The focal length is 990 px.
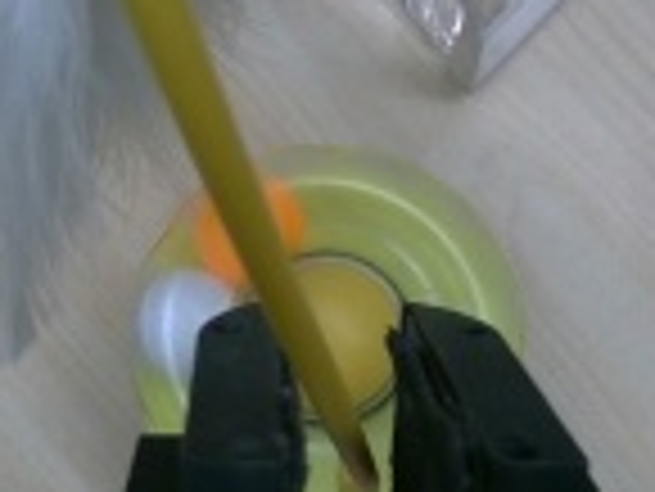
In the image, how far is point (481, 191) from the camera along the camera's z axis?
10.78 inches

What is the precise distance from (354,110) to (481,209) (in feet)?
0.144

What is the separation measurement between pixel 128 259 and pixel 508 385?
182 millimetres

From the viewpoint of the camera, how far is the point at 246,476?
0.249ft

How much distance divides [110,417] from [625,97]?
167 mm

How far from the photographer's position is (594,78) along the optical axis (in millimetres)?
283

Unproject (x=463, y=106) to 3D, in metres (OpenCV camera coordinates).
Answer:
(0.037, -0.038, 0.276)

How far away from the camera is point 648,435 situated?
0.890 feet

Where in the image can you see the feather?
(2, 124)

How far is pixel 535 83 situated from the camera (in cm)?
28.0

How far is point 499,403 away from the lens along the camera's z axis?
3.37 inches

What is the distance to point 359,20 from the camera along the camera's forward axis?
0.275 meters

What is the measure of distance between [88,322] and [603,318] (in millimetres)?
139

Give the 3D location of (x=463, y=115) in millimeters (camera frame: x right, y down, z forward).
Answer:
(37, -35, 276)

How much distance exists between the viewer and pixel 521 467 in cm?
7.5
